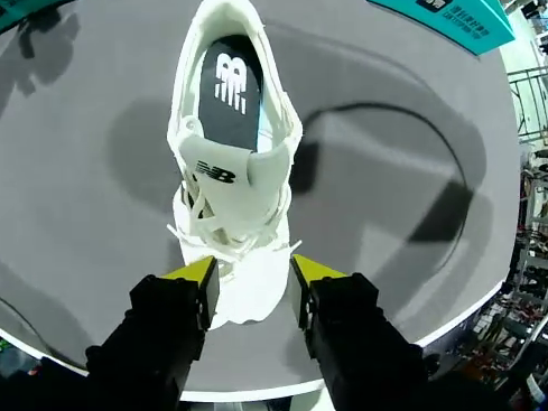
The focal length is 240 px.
In camera coordinates, point (337, 1) has a depth of twenty-four centimetres.
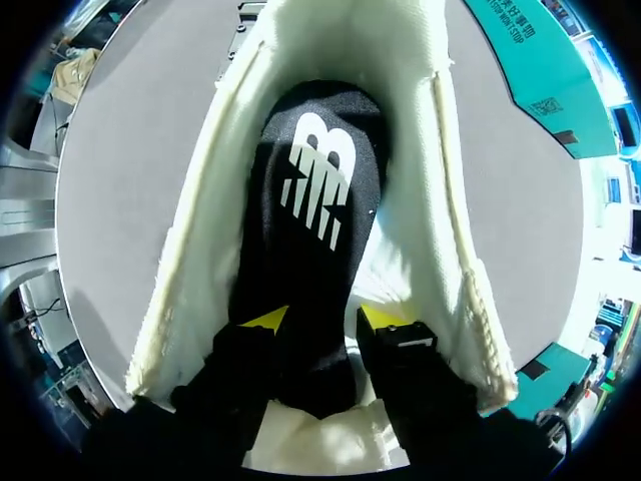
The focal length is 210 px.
In camera coordinates, point (499, 262) has a depth of fifteen centimetres.
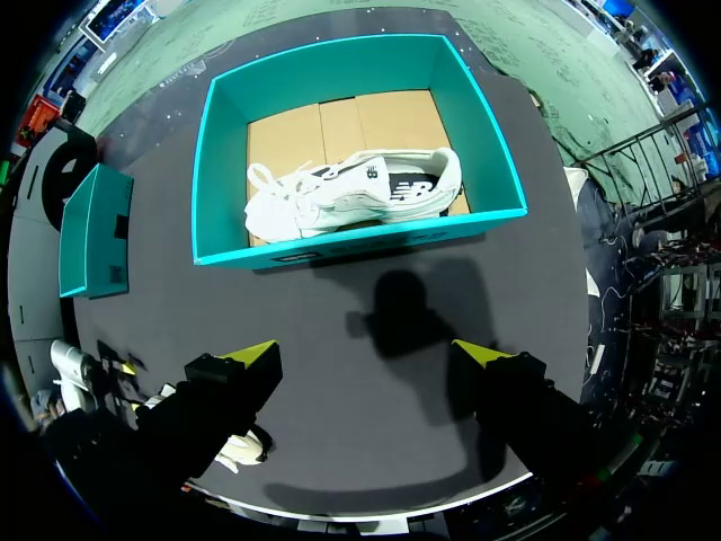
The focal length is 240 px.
In camera coordinates, the white shoe at (355, 192) has a depth of twenty-three centimetres.
